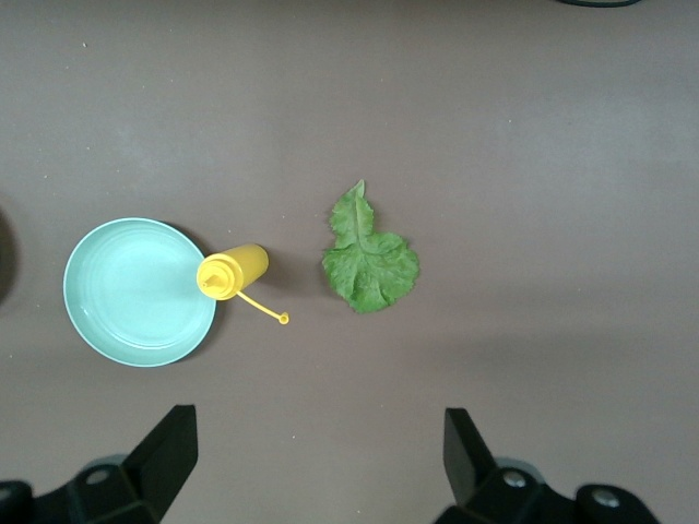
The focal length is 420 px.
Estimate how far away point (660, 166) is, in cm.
54.5
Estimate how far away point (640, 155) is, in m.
0.54
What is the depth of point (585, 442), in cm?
59.9
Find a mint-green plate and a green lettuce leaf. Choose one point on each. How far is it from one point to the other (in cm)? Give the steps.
Mint-green plate: at (137, 306), depth ≈ 56.6 cm
Green lettuce leaf: at (372, 268), depth ≈ 55.6 cm
Difference across the image ≈ 32.1 cm
Depth difference = 56.6 − 55.6 = 1.0 cm
Distance = √(difference across the image² + depth difference²) = √(32.1² + 1.0²) = 32.1 cm
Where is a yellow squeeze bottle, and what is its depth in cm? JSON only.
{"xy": [224, 273], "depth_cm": 41.2}
